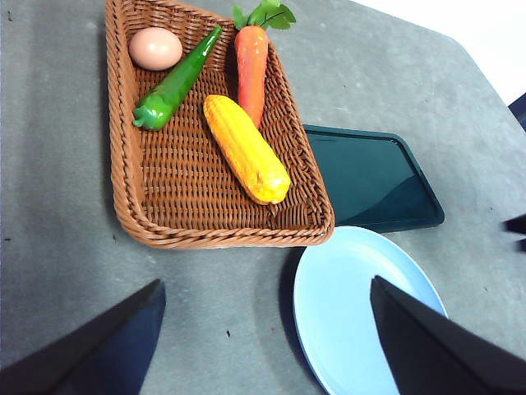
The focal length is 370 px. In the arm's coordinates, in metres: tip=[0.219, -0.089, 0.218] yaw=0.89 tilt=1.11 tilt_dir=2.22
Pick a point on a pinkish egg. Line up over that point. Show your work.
Pinkish egg: pixel (155, 48)
Where the gripper would land: below the image
Gap right in the image: about -0.069 m
Gap up in the image: about 0.319 m
Image right, in the arm's axes = (cos(yaw), sin(yaw)) = (cos(0.89), sin(0.89)) = (0.629, 0.777)
Image up, in the arm's axes = (-sin(yaw), cos(yaw)) = (-0.777, 0.629)
Move = gap right * image right + gap up * image up = -0.069 * (0.629, 0.777) + 0.319 * (-0.777, 0.629) = (-0.291, 0.147) m
New position = tip + move = (0.219, -0.089) + (-0.291, 0.147) = (-0.072, 0.058) m
Length of the move = sqrt((-0.291)^2 + 0.147^2) = 0.326 m
Lined up before the move (within 0.02 m)? 0.326 >= 0.02, so no
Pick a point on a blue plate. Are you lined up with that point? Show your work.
Blue plate: pixel (345, 304)
Where the gripper would land: below the image
Gap right in the image: about 0.180 m
Gap up in the image: about 0.107 m
Image right, in the arm's axes = (cos(yaw), sin(yaw)) = (cos(0.89), sin(0.89)) = (0.629, 0.777)
Image up, in the arm's axes = (-sin(yaw), cos(yaw)) = (-0.777, 0.629)
Move = gap right * image right + gap up * image up = 0.180 * (0.629, 0.777) + 0.107 * (-0.777, 0.629) = (0.030, 0.207) m
New position = tip + move = (0.219, -0.089) + (0.030, 0.207) = (0.249, 0.118) m
Length of the move = sqrt(0.030^2 + 0.207^2) = 0.209 m
Lined up (within 0.02 m)? 0.209 >= 0.02, so no
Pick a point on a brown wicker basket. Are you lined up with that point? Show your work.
Brown wicker basket: pixel (222, 239)
Where the gripper would land: below the image
Gap right in the image: about 0.021 m
Gap up in the image: about 0.103 m
Image right, in the arm's axes = (cos(yaw), sin(yaw)) = (cos(0.89), sin(0.89)) = (0.629, 0.777)
Image up, in the arm's axes = (-sin(yaw), cos(yaw)) = (-0.777, 0.629)
Move = gap right * image right + gap up * image up = 0.021 * (0.629, 0.777) + 0.103 * (-0.777, 0.629) = (-0.067, 0.081) m
New position = tip + move = (0.219, -0.089) + (-0.067, 0.081) = (0.152, -0.008) m
Length of the move = sqrt((-0.067)^2 + 0.081^2) = 0.105 m
Lined up (within 0.02 m)? 0.105 >= 0.02, so no
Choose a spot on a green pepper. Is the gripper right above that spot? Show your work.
Green pepper: pixel (174, 81)
Where the gripper would land: below the image
Gap right in the image: about -0.042 m
Gap up in the image: about 0.285 m
Image right, in the arm's axes = (cos(yaw), sin(yaw)) = (cos(0.89), sin(0.89)) = (0.629, 0.777)
Image up, in the arm's axes = (-sin(yaw), cos(yaw)) = (-0.777, 0.629)
Move = gap right * image right + gap up * image up = -0.042 * (0.629, 0.777) + 0.285 * (-0.777, 0.629) = (-0.248, 0.147) m
New position = tip + move = (0.219, -0.089) + (-0.248, 0.147) = (-0.029, 0.058) m
Length of the move = sqrt((-0.248)^2 + 0.147^2) = 0.288 m
Lined up (within 0.02 m)? 0.288 >= 0.02, so no
